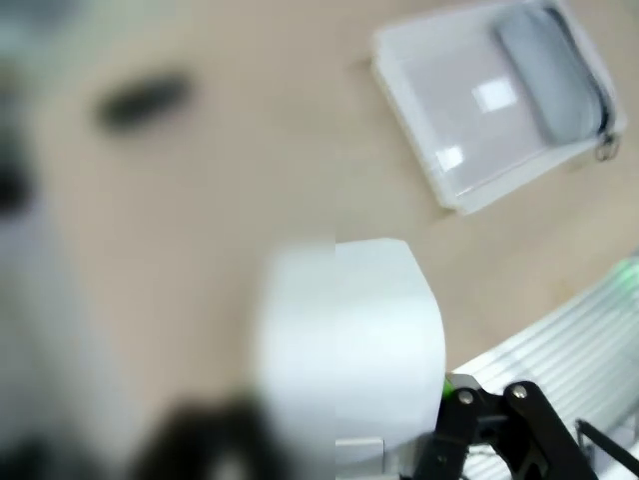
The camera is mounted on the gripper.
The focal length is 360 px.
Is distance camera to pixel <523, 66> smaller than 30 in?
Answer: yes
Compute the depth of pixel <154, 415> in camera coordinates.
Answer: 17.0 in
Pixel <389, 355> is how far from the camera?
Answer: 3.4 in
distance from camera to pixel <198, 192>?
Answer: 16.2 in
Estimate the distance between the camera and pixel <76, 59>.
Answer: 15.5 in
Can you measure pixel <76, 59> to pixel <198, 192>?
Answer: 11.7 in
